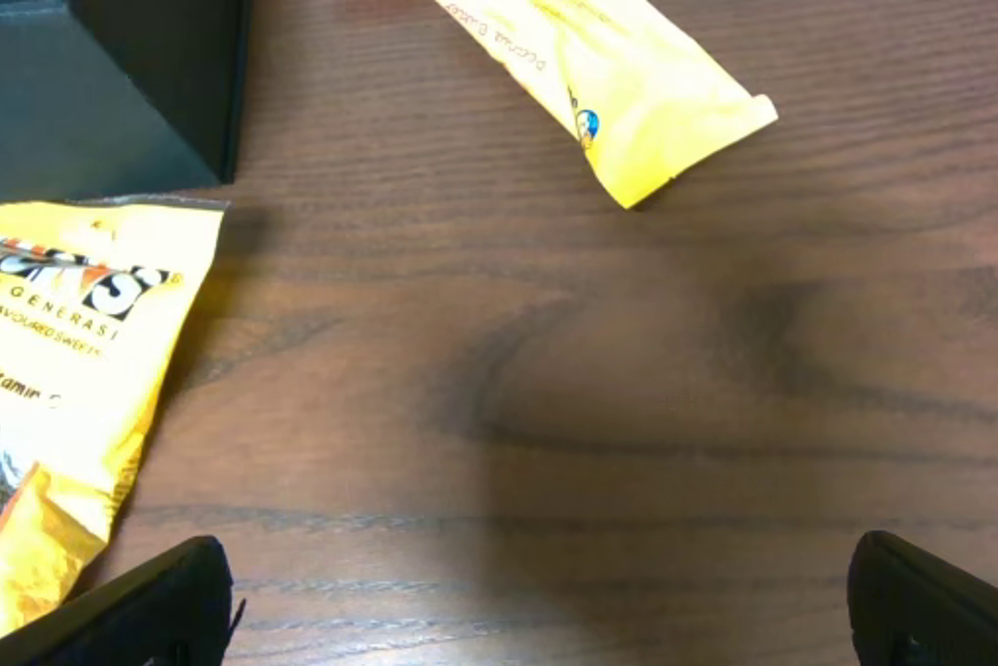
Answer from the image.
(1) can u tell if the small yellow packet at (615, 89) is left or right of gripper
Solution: Right.
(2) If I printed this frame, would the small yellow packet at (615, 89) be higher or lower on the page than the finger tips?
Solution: Higher.
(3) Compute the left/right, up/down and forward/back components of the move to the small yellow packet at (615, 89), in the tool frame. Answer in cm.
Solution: 2.6 centimetres to the right, then 6.3 centimetres up, then 14.3 centimetres forward.
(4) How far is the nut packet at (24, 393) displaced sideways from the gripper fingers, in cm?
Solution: 14.0 centimetres to the left.
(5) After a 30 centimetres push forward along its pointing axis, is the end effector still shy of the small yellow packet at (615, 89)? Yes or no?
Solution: No.
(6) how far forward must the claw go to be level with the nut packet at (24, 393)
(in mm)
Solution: 82 millimetres.
